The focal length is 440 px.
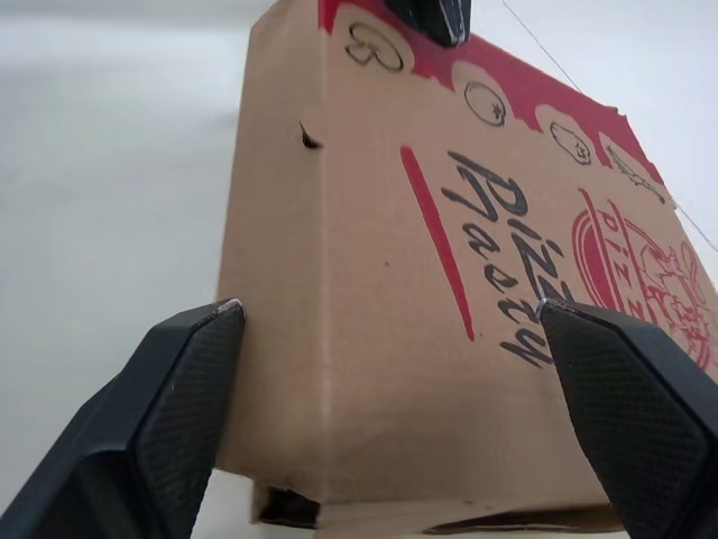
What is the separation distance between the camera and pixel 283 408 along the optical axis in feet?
0.27

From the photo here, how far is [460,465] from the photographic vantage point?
8.3cm

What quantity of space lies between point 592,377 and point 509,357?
0.02m

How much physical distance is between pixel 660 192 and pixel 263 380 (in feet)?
0.66

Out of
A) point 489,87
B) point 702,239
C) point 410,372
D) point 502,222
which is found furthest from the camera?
point 702,239

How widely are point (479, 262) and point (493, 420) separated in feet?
0.13

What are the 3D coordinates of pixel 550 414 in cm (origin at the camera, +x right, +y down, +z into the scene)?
(4.2, 3.2, 9.7)

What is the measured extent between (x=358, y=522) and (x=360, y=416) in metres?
0.02

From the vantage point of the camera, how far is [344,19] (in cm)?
13.6

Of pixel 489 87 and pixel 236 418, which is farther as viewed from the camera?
pixel 489 87

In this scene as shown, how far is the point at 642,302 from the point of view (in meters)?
0.15

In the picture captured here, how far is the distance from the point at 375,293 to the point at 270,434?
35 millimetres

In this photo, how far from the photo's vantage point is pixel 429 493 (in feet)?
0.26

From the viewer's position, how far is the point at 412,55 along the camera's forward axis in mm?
145

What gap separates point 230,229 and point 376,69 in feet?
0.21

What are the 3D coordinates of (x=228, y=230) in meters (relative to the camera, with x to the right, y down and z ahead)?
(-0.037, -0.011, 0.122)

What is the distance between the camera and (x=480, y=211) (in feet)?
0.41

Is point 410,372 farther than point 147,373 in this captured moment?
Yes

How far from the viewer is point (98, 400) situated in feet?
0.21

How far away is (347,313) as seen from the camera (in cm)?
8.8

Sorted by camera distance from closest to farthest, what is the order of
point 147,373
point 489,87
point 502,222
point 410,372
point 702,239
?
point 147,373 → point 410,372 → point 502,222 → point 489,87 → point 702,239

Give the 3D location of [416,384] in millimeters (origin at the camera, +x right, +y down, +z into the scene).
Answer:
(11, 22, 87)
